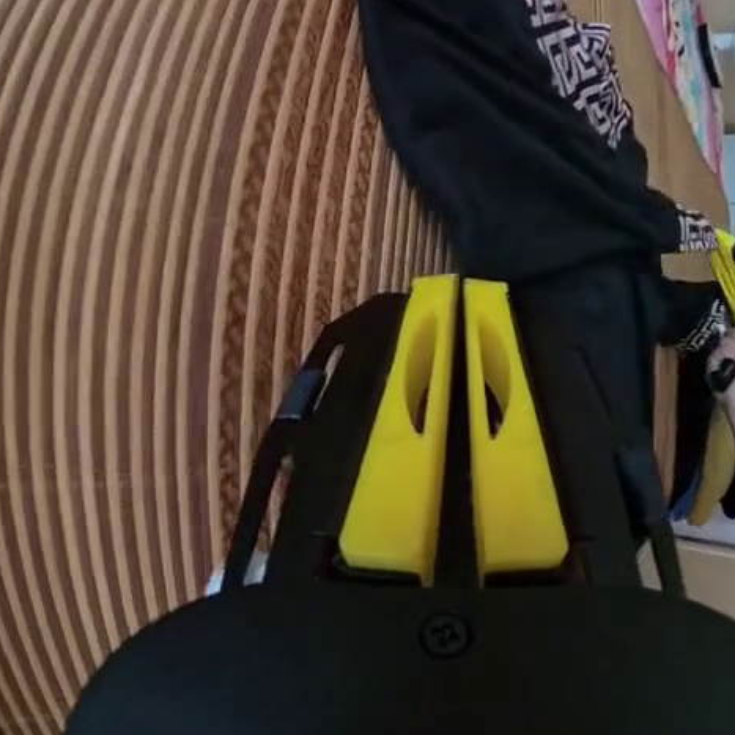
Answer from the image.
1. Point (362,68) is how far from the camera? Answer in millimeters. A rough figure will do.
178 mm
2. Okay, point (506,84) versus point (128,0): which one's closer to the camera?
point (128,0)
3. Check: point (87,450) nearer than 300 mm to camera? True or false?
true
